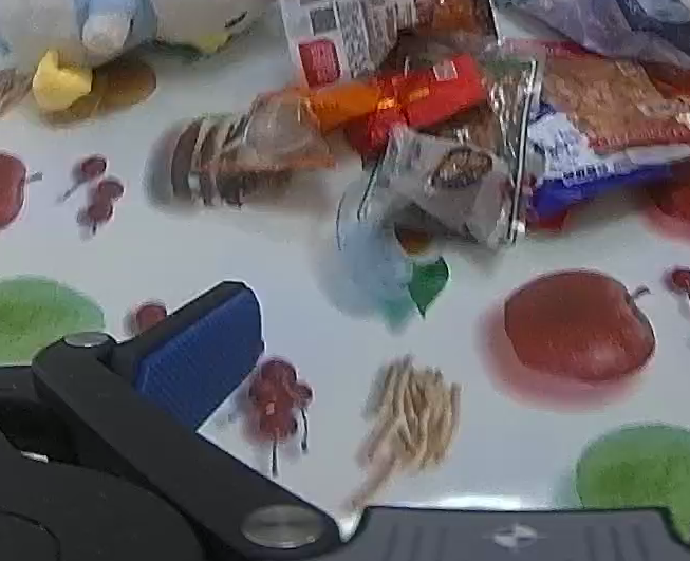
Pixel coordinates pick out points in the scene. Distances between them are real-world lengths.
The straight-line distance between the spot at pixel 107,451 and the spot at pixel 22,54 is 0.519 meters.
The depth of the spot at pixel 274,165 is 0.473 meters.
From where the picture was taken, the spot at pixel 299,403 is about 0.401 meters away.
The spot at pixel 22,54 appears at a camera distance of 0.525 meters.
